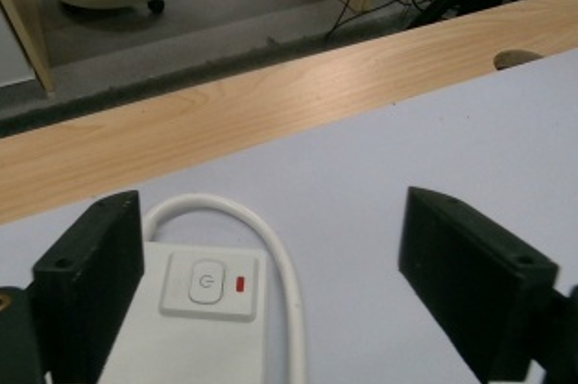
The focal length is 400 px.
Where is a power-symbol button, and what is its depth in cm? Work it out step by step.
Pixel: (207, 268)
Edges: (205, 304), (208, 261)
Apparent size = √((208 - 205)² + (304 - 261)²) = 43 px
Physical size ≈ 1.8 cm
Depth = focal length × physical size / apparent size = 400 × 1.8 / 43 = 16.7 cm
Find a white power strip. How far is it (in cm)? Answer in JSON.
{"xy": [185, 362], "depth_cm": 14.8}
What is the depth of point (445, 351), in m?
0.172
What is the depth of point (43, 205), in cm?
25.4
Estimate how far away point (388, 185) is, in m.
0.227
